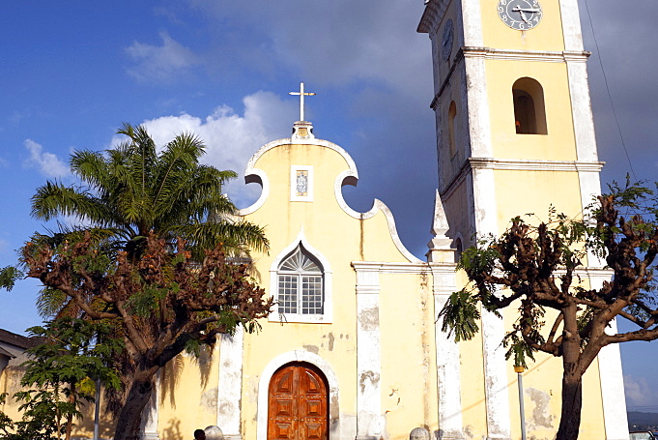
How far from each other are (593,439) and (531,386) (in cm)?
202

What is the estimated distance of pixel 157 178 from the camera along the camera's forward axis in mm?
15388

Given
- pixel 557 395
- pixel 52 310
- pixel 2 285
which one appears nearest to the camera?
pixel 2 285

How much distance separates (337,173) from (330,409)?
21.3 ft

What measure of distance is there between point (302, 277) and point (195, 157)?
478 centimetres

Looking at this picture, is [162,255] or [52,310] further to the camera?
[52,310]

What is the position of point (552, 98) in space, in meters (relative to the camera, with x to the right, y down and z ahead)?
(6.81, -3.73, 21.32)

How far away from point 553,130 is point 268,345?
10831mm

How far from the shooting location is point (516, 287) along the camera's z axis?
11366 millimetres

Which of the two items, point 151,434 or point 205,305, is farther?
point 151,434

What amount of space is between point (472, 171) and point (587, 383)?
21.5ft

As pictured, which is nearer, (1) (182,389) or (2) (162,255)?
(2) (162,255)

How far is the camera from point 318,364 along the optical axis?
17.4 m

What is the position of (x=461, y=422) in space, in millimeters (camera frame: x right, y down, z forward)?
(3361, 5160, 17422)

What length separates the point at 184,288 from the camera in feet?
32.8

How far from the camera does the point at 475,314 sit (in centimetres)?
1149

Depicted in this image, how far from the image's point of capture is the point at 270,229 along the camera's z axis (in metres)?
18.5

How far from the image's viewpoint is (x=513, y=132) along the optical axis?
68.2 ft

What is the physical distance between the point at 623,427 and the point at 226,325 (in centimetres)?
1263

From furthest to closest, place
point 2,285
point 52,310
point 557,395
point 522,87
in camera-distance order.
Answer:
point 522,87 > point 557,395 > point 52,310 > point 2,285

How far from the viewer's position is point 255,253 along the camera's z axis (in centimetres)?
1813

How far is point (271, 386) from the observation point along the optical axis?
17.4 m

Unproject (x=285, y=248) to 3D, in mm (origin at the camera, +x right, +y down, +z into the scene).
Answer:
(-1201, 770, 18419)
